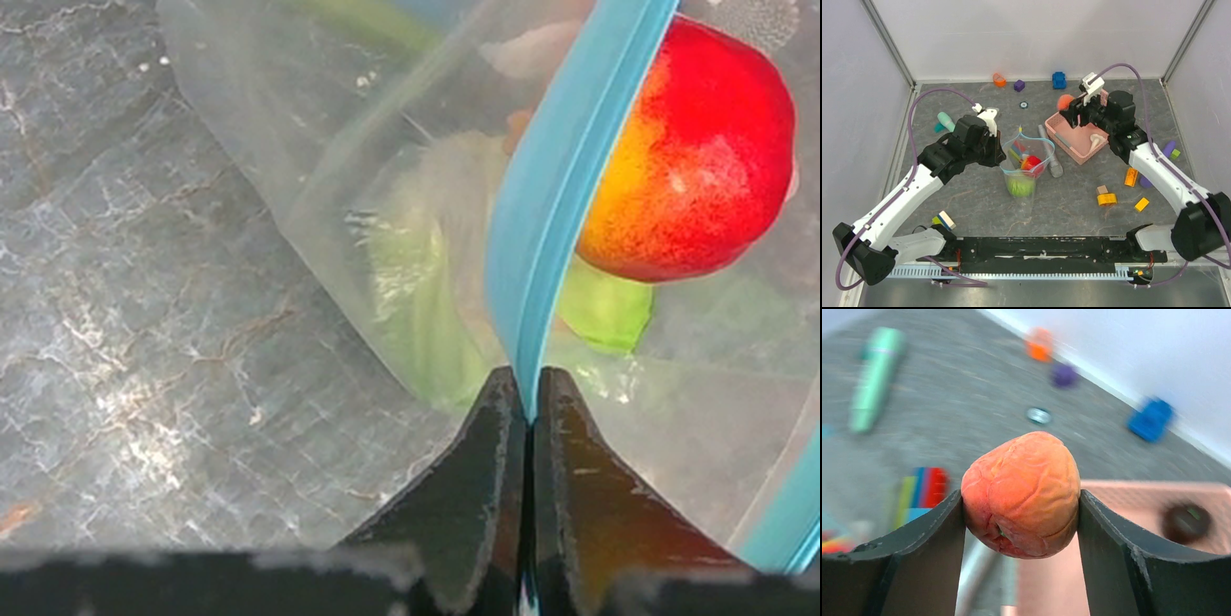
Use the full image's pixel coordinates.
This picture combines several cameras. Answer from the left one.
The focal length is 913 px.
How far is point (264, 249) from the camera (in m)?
0.333
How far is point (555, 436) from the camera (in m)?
0.114
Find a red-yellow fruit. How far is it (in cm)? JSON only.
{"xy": [692, 154], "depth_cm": 22.2}
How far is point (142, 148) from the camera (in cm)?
31.8
